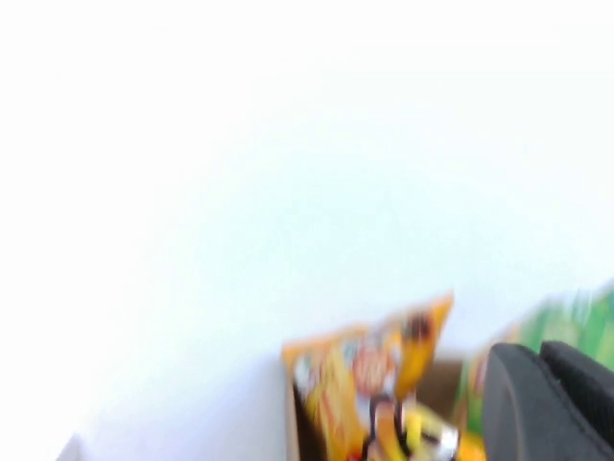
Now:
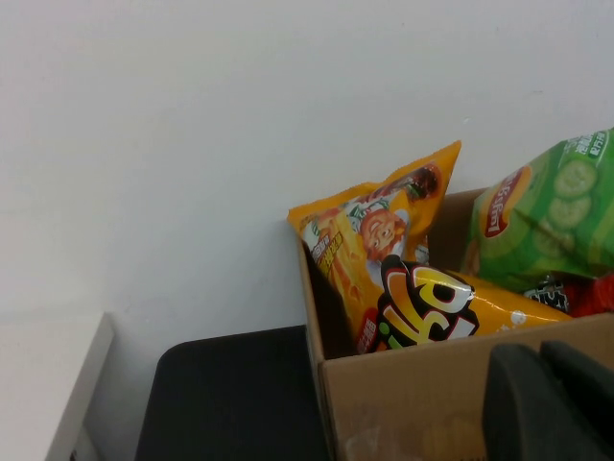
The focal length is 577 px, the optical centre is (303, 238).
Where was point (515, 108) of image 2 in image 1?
[504, 282]
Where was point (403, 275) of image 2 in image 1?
[391, 413]
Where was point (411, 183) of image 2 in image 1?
[404, 330]
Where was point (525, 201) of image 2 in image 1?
hidden
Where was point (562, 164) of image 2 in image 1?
[548, 325]
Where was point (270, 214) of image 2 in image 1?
[262, 352]
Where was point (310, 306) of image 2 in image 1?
[293, 440]
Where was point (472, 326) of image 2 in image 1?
out of view
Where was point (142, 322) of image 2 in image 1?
[109, 453]
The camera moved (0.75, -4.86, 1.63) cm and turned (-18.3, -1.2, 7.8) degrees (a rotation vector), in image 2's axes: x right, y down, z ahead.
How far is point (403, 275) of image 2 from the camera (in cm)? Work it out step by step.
In image 1: (391, 413)
Lens distortion: small
Without the rotation = (391, 413) rotated by (18.3, 1.2, -7.8) degrees = (410, 211)
Shift in y = 211 − 275 = -64 px
Pixels from centre = 211 − 238 = -27 px
Depth = (focal length × move down − pixels from centre × move ahead) / shift = (577 × (-4.86) − (-27) × 1.63) / (-64) = (-2804.22 − (-44.01)) / (-64) = -2760.21 / (-64) = 43.1 cm
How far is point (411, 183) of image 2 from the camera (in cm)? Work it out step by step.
In image 1: (404, 330)
Lens distortion: small
Without the rotation = (404, 330) rotated by (18.3, 1.2, -7.8) degrees = (416, 129)
Shift in y = 129 − 183 = -54 px
Pixels from centre = 129 − 238 = -109 px
Depth = (focal length × move down − pixels from centre × move ahead) / shift = (577 × (-4.86) − (-109) × 1.63) / (-54) = (-2804.22 − (-177.67)) / (-54) = -2626.55 / (-54) = 48.6 cm
